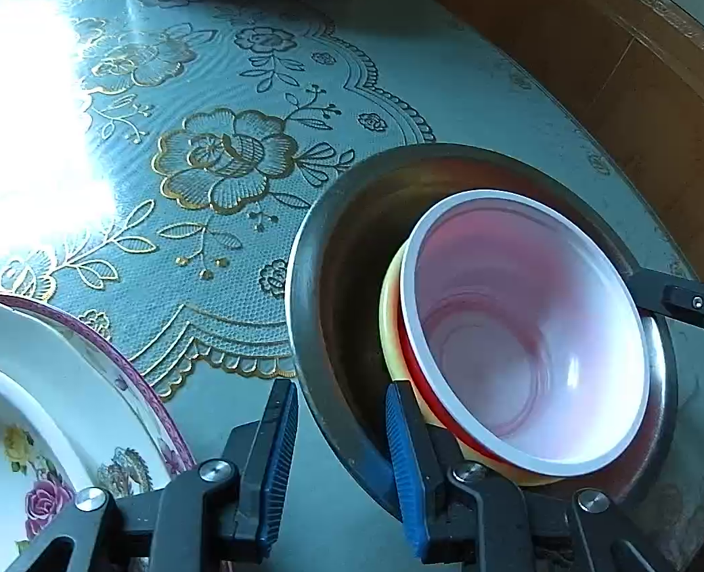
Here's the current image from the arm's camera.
| depth to the yellow bowl | 5.2 inches |
| the table at [222, 34] depth (from camera) | 12.3 inches |
| the steel basin at [337, 244]–the spot at pixel [59, 214] distance | 6.3 inches |
